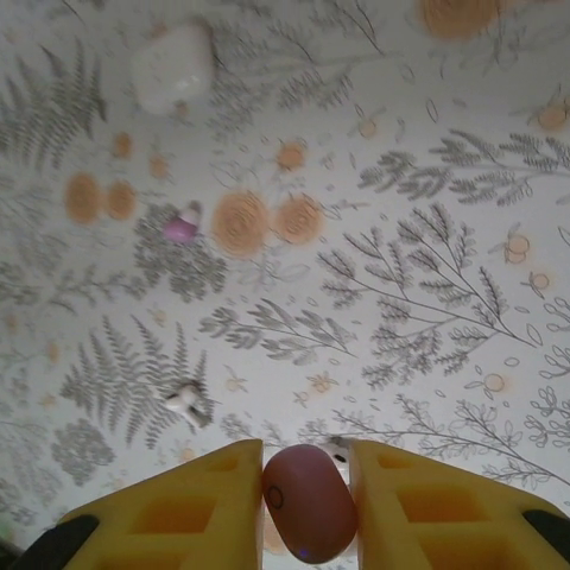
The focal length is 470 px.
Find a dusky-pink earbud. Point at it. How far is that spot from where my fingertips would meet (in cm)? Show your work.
Where the fingertips would meet: pixel (308, 461), depth ≈ 9.3 cm
Dusky-pink earbud: pixel (311, 514), depth ≈ 8.4 cm
Ahead = object depth - fingertip depth = 8.4 - 9.3 = -0.9 cm
Right of the fingertips ≈ 0.0 cm
Down from the fingertips ≈ 0.7 cm
Total distance = sqrt(ahead^2 + right^2 + down^2) = sqrt((-0.9)^2 + 0.0^2 + 0.7^2) = 1.1 cm
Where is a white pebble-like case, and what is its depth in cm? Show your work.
Location: (171, 70)
Edge pixels: (135, 91), (210, 47)
Size in the image = sqrt((210 - 135)^2 + (91 - 47)^2) = 87 px
Real size ≈ 5.7 cm
Depth = focal length * real size / size in the image = 470 * 5.7 / 87 = 30.8 cm
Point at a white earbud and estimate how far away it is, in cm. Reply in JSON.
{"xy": [189, 403], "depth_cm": 30.9}
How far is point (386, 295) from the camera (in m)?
0.254
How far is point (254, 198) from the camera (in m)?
0.288
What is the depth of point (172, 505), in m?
0.071
